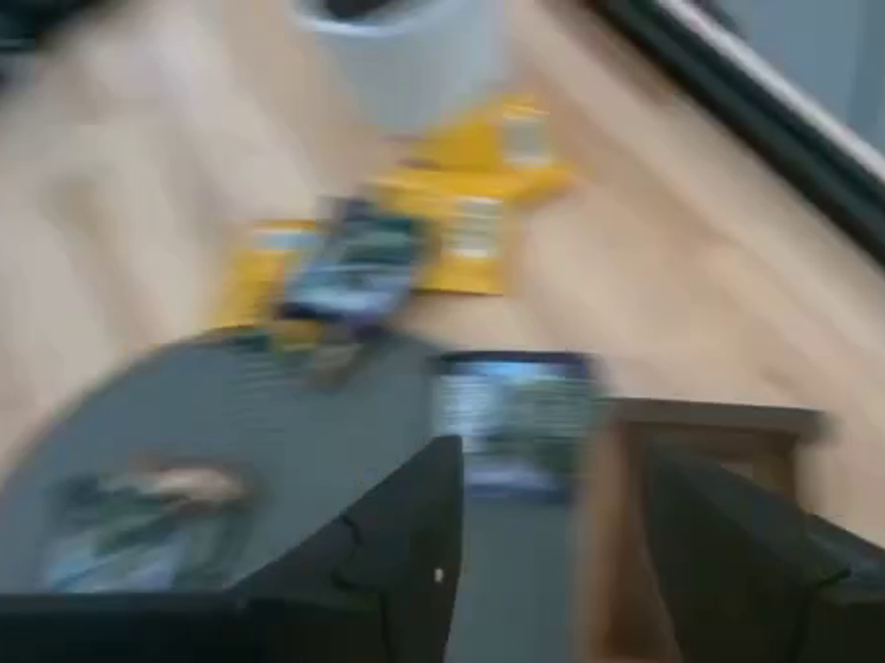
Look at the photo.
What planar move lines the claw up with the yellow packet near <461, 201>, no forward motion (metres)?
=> Move 0.029 meters to the left and 0.016 meters up.
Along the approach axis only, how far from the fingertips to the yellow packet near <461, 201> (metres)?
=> 0.226 meters from the fingertips.
